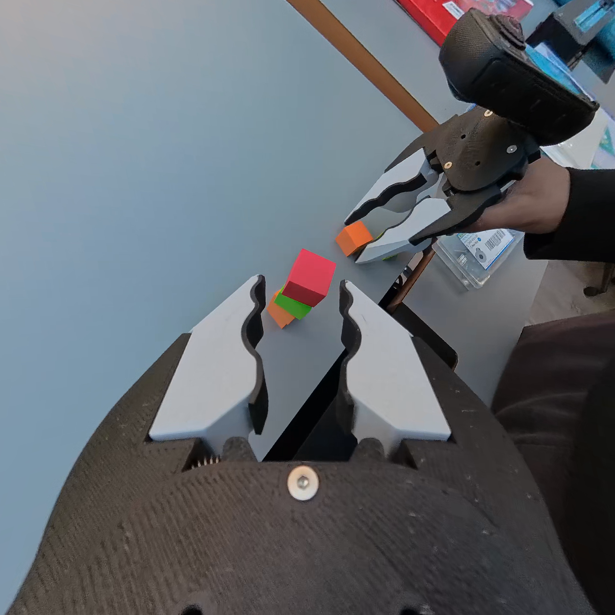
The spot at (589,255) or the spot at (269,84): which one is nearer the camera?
The spot at (589,255)
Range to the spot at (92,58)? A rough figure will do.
11 inches
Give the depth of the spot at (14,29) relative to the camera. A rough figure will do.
10 inches
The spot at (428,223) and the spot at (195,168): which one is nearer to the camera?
The spot at (428,223)
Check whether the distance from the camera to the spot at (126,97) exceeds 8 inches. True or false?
True
